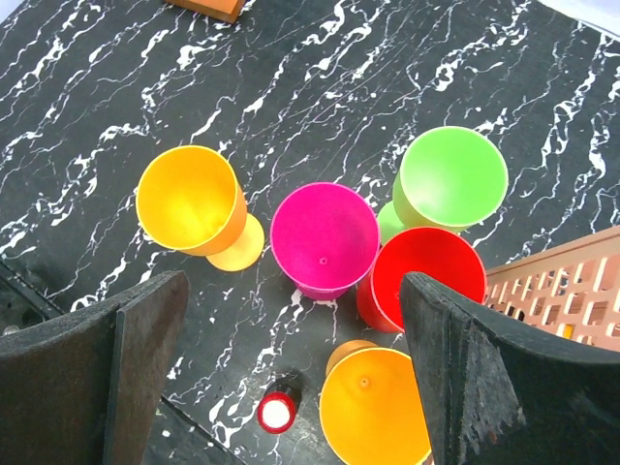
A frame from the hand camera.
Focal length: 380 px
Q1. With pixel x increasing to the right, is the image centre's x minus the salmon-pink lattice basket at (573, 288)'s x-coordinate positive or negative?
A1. negative

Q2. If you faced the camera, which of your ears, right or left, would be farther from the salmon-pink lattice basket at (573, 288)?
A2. right

